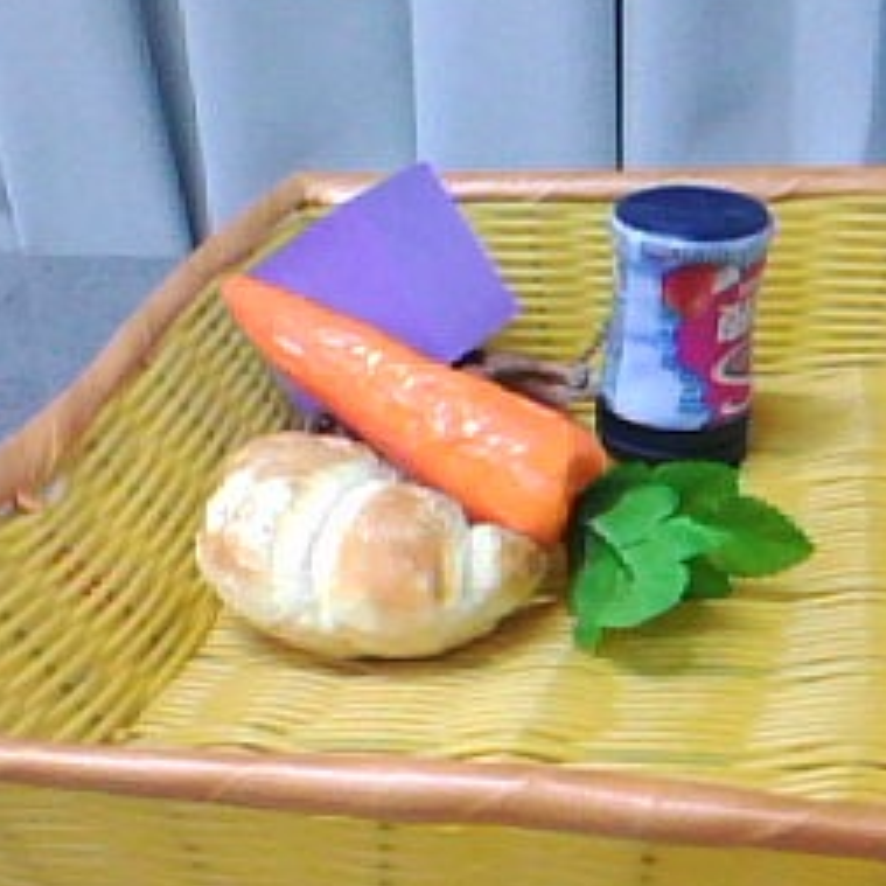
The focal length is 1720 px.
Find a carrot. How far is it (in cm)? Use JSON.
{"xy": [509, 457], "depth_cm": 46.7}
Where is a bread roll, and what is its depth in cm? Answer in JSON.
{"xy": [355, 562], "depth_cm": 42.5}
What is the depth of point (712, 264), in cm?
49.8
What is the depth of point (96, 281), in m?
0.77
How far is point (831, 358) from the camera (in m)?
0.61
